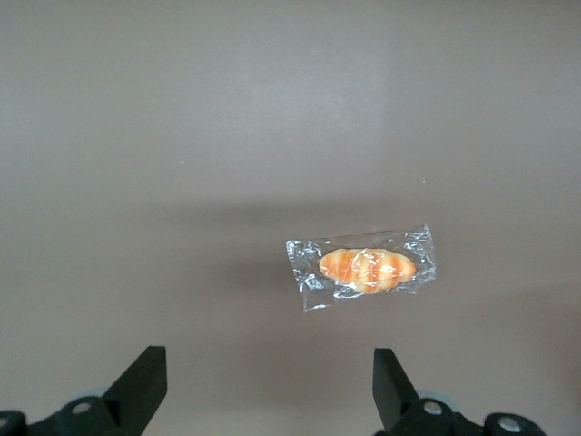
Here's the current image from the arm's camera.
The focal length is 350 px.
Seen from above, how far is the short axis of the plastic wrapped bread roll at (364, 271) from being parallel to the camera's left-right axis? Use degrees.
88°
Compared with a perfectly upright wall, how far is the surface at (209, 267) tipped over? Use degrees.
90°
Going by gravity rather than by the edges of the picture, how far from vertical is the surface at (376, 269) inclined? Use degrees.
77°
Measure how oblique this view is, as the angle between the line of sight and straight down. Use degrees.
11°
